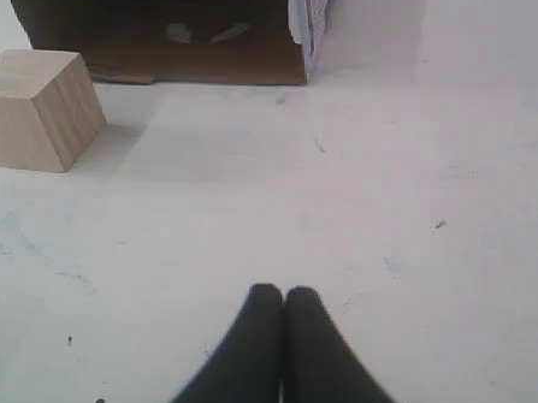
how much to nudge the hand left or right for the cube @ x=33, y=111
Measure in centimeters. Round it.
16 left
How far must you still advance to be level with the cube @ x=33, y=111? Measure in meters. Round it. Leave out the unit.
0.27
